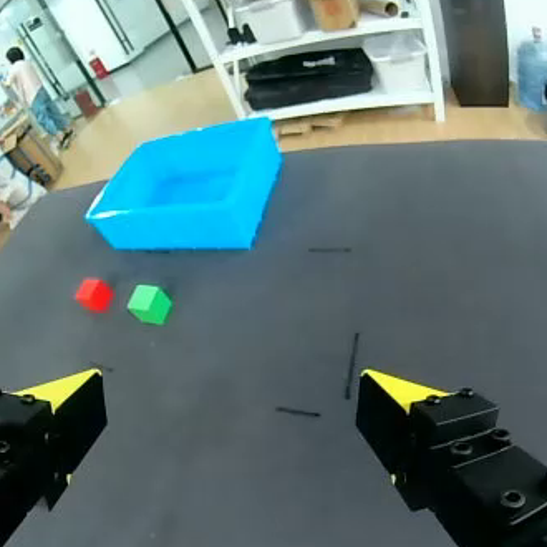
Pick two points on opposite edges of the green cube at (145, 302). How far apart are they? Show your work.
True size ≈ 4.7 cm
Edges: (130, 297), (171, 311)
Apparent size = √((171 − 130)² + (311 − 297)²) = 43 px
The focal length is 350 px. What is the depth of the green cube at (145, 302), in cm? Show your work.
Depth = focal length × true size / apparent size = 350 × 4.7 / 43 = 38.3 cm
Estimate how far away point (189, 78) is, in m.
3.37
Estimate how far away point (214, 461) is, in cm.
24.7
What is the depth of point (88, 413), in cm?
9.7
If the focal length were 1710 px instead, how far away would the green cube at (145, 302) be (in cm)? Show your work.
Depth = focal length × true size / apparent size = 1710 × 4.7 / 43 = 186.9 cm
